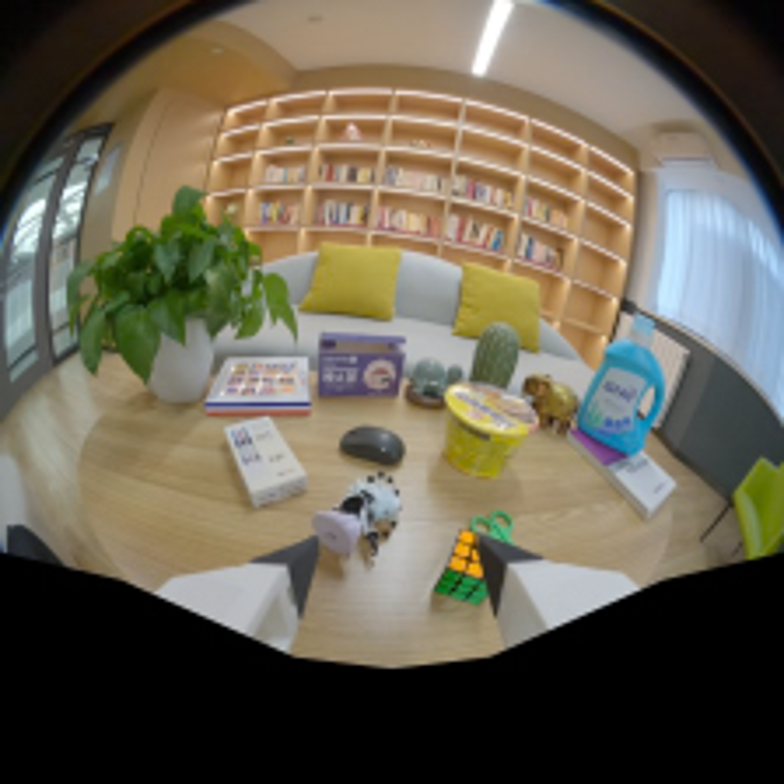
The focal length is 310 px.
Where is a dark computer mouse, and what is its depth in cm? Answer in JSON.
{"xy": [372, 446], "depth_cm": 42.8}
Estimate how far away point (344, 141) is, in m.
1.791
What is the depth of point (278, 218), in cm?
232.9
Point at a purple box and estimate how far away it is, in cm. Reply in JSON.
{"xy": [362, 365], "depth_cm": 56.8}
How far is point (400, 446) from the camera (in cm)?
44.1
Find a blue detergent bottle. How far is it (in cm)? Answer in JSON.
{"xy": [621, 393], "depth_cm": 47.2}
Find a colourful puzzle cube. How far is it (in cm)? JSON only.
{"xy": [463, 565], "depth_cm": 24.1}
